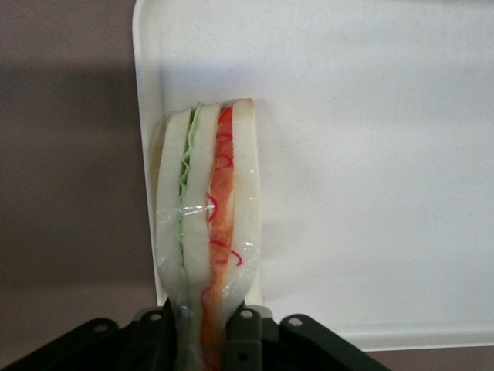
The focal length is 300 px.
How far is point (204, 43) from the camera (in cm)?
16.0
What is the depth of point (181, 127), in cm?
15.3
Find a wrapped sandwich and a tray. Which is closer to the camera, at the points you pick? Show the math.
Wrapped sandwich: at (206, 231), depth: about 12.1 cm
Tray: at (370, 154), depth: about 19.5 cm
Depths: 12.1 < 19.5
Closer to the camera: wrapped sandwich
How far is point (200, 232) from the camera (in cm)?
12.2
